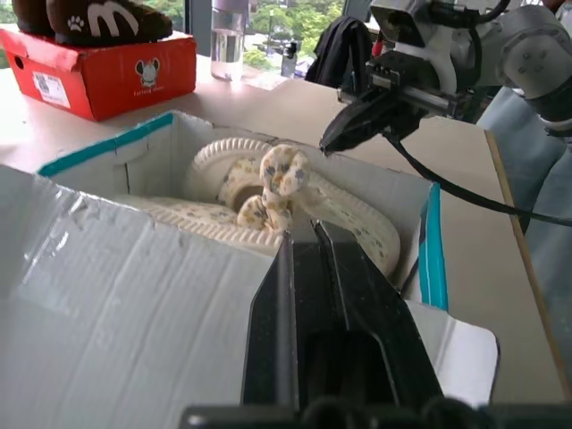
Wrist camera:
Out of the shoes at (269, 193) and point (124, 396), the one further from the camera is the shoes at (269, 193).
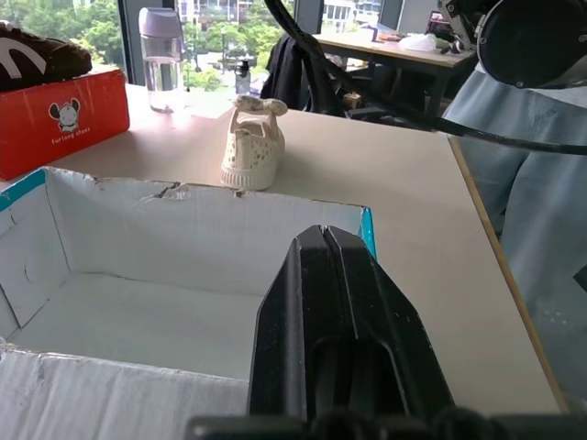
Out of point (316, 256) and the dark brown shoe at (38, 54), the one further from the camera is the dark brown shoe at (38, 54).
